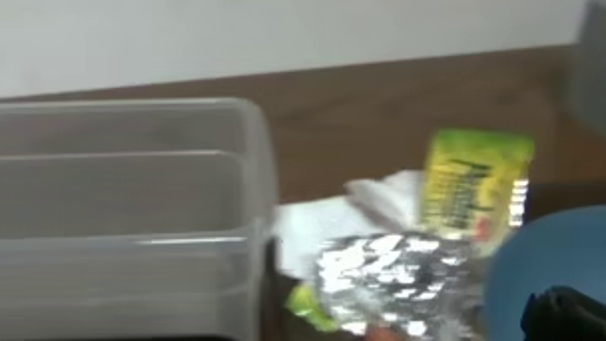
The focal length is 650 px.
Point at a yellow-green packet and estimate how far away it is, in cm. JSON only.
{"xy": [479, 158], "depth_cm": 36.1}
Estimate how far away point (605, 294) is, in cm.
33.7
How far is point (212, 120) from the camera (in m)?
0.37
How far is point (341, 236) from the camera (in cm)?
37.9
